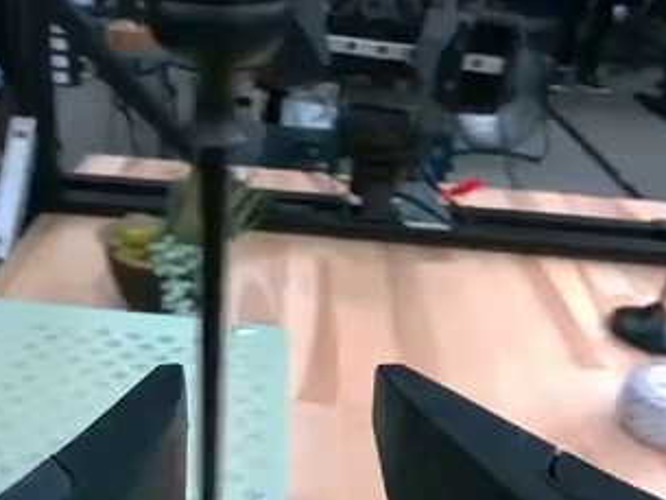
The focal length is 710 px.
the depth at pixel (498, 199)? Close to 0.896 metres.
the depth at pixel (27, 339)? Close to 0.328 metres.
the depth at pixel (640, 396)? Close to 0.527 metres.
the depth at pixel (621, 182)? Close to 3.443 metres.
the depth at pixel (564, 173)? Close to 3.492 metres.
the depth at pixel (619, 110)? Close to 4.510 metres.
